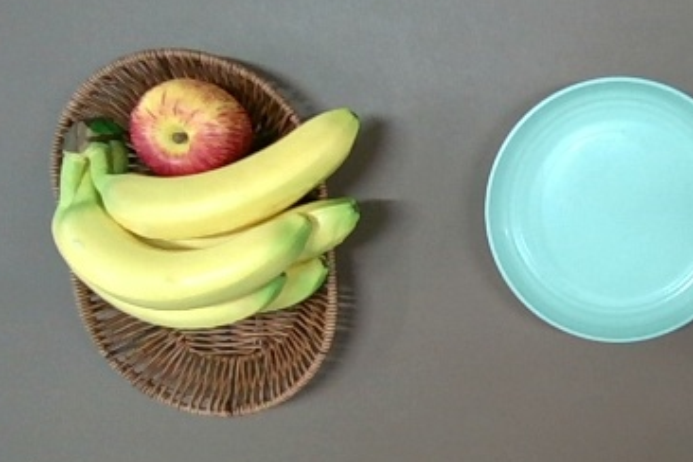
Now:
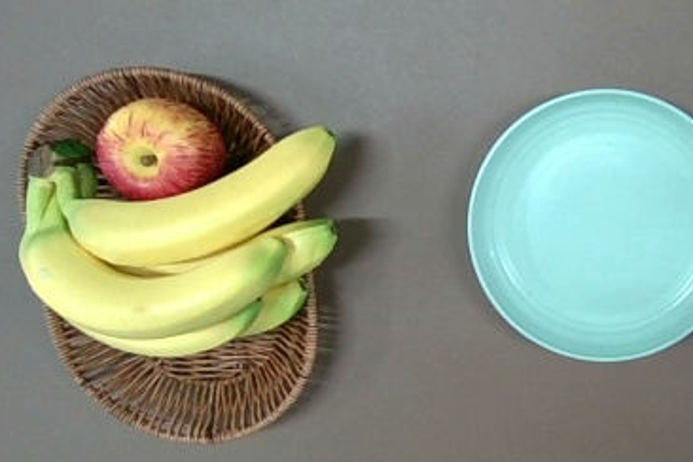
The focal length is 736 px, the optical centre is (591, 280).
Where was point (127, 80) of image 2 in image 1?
[159, 61]
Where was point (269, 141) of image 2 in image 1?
[295, 122]
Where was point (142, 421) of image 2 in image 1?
[164, 394]
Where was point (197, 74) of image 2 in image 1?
[227, 57]
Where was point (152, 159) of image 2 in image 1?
[183, 137]
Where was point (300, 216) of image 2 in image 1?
[323, 195]
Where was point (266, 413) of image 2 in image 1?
[284, 388]
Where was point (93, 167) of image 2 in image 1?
[125, 145]
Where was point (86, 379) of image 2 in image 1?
[110, 352]
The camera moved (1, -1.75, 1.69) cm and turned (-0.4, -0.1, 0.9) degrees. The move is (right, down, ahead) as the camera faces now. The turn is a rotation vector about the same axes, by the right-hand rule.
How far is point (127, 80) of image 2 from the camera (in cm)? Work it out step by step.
Match in image 1: (159, 61)
Lens distortion: small
Corrected for the turn = (159, 61) rotated by (0.4, 0.1, -0.9) degrees = (156, 62)
Parallax in x = 156 − 127 = 29 px
Pixels from centre = 156 − 591 = -435 px
Depth = (focal length × move right − pixels from centre × move ahead) / parallax = (736 × 1 − (-435) × 1.69) / 29 = (736 − (-735.15)) / 29 = 1471.15 / 29 = 50.7 cm
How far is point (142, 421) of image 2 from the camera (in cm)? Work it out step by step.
Match in image 1: (164, 394)
Lens distortion: small
Corrected for the turn = (164, 394) rotated by (0.4, 0.1, -0.9) degrees = (168, 395)
Parallax in x = 168 − 142 = 26 px
Pixels from centre = 168 − 591 = -423 px
Depth = (focal length × move right − pixels from centre × move ahead) / parallax = (736 × 1 − (-423) × 1.69) / 26 = (736 − (-714.87)) / 26 = 1450.87 / 26 = 55.8 cm
